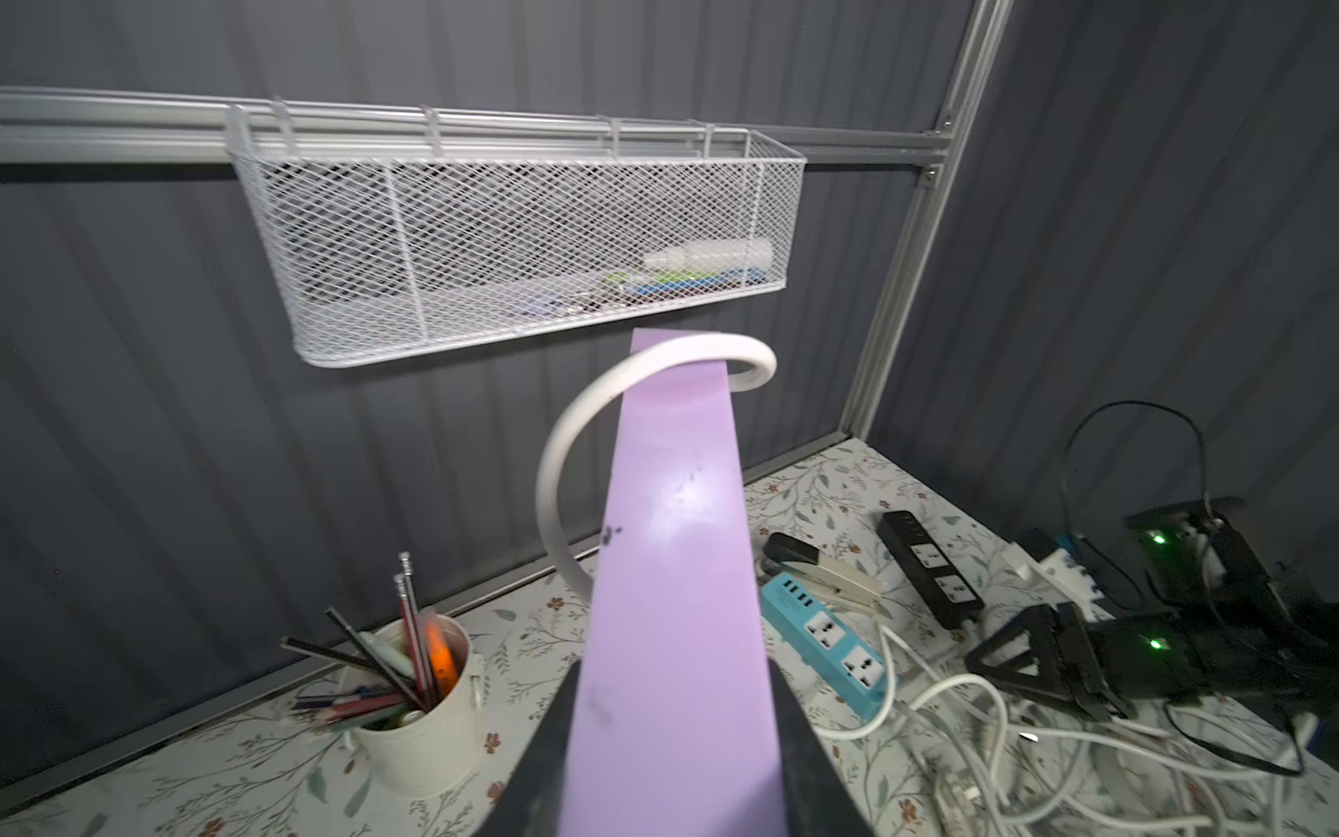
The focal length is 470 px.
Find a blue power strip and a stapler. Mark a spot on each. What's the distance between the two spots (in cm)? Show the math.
Blue power strip: pixel (830, 646), depth: about 50.8 cm
Stapler: pixel (834, 582), depth: about 57.4 cm
Difference across the image: about 5.1 cm
Depth difference = 57.4 - 50.8 = 6.6 cm
Total distance = sqrt(difference across the image^2 + depth difference^2) = sqrt(5.1^2 + 6.6^2) = 8.3 cm
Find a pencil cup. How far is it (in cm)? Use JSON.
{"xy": [420, 757], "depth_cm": 36.9}
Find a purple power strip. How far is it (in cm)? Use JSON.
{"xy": [671, 745], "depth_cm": 6.5}
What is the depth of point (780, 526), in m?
0.684
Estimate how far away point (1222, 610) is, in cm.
33.7
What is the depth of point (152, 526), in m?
0.376
